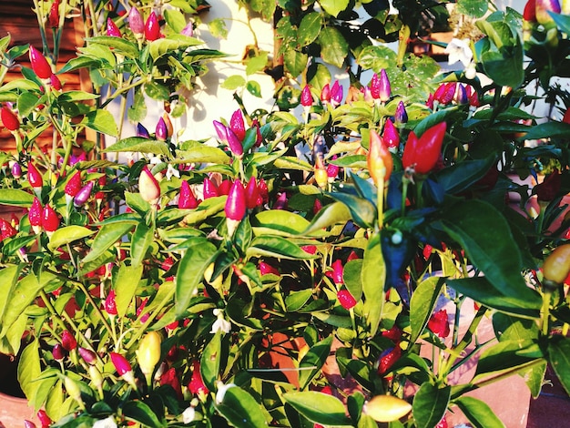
<question>Length of the glossy green leaf at x=373, y=283 (longest side) in millimeters? Roughly is fine.</question>
<answer>46</answer>
<question>Let me know the length of the red chili pepper at x=424, y=149. Answer in millimeters. Roughly is fine.</question>
<answer>26</answer>
<question>How far off is the red chili pepper at x=424, y=149 from whoever took this picture in millimeters? Roughly is fine.</question>
<answer>337</answer>
<question>how far away is the glossy green leaf at x=373, y=283 from the red chili pepper at x=424, y=149
Answer in millimeters. Roughly is fine.</question>
<answer>65</answer>
<question>Along the viewing direction, how far away is the glossy green leaf at x=373, y=283 in millimeters? Roughly is fine.</question>
<answer>331</answer>
